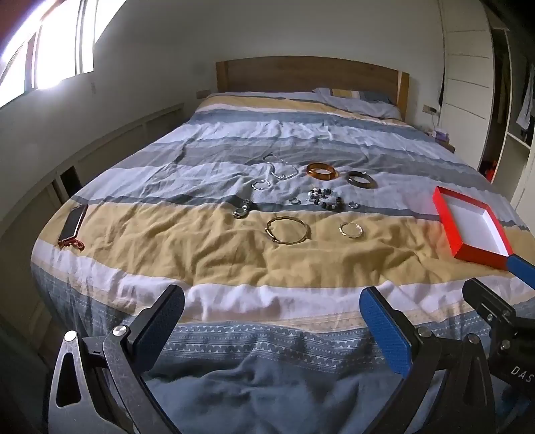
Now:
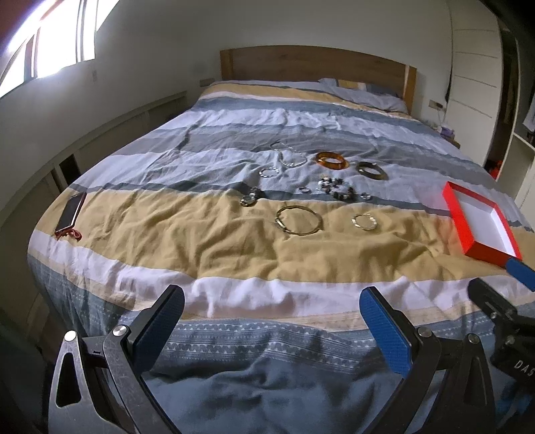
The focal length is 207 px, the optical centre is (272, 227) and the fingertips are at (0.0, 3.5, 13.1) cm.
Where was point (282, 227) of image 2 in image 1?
[271, 237]
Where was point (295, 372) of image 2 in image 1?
[280, 370]
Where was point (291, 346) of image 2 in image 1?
[276, 345]
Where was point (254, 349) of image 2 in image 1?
[242, 349]
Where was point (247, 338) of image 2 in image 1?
[237, 338]
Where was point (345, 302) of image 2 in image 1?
[328, 305]
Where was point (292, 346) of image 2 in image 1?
[277, 346]
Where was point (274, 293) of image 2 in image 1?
[262, 298]
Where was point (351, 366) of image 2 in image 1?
[334, 366]
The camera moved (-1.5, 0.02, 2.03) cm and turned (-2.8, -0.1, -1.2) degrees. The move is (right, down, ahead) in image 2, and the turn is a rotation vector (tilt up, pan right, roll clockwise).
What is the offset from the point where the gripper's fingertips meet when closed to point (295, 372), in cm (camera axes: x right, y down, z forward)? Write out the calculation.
Same point in image 1: (280, 370)
Lens distortion: too large to triangulate
Depth ~ 14.8 cm
Right of the camera ~ 2.0 cm
Down from the camera ~ 12.7 cm
Offset = (right, down, depth) - fingertips = (2.0, 12.7, 14.8) - (0.0, 3.5, 13.1) = (2.0, 9.2, 1.7) cm
Would closing now pinch that exact spot? no
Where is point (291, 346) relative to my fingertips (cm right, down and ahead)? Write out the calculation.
Same point in image 1: (276, 345)
Lens distortion: too large to triangulate
Depth ~ 16.3 cm
Right of the camera ~ 1.7 cm
Down from the camera ~ 10.6 cm
Offset = (right, down, depth) - fingertips = (1.7, 10.6, 16.3) - (0.0, 3.5, 13.1) = (1.7, 7.1, 3.2) cm
Would closing now pinch that exact spot? no
